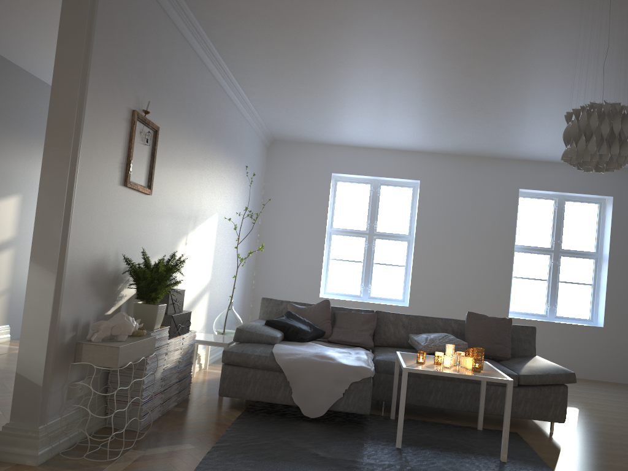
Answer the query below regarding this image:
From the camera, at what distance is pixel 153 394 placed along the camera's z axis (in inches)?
135

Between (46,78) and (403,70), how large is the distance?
3.81 metres

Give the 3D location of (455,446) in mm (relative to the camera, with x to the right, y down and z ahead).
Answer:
(927, 1319, 3549)

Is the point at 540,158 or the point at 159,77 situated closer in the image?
the point at 159,77

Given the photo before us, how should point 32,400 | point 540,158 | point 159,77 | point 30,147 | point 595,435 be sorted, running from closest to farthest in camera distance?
1. point 32,400
2. point 159,77
3. point 595,435
4. point 30,147
5. point 540,158

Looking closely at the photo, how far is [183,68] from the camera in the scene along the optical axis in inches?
160

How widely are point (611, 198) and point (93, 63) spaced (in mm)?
6711

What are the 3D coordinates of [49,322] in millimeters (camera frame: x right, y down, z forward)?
(-1289, 381, 2649)

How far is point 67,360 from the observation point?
111 inches

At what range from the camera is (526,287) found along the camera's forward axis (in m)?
7.42

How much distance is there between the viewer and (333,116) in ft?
20.0

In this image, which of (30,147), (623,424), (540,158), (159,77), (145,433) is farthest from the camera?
(540,158)

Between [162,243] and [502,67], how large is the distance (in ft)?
9.70

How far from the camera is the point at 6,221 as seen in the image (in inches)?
216

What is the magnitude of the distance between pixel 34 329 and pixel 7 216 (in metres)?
3.39

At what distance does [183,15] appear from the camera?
3.83 m

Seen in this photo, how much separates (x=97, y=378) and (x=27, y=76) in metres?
3.86

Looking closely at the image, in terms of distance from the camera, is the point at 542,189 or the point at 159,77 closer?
the point at 159,77

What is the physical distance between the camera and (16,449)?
2593 mm

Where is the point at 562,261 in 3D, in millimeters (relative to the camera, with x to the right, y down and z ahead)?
(3371, 237, 7389)

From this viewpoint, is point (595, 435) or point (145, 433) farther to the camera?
point (595, 435)

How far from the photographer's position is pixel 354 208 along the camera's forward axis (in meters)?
7.68

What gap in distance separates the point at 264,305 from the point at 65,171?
9.07 feet
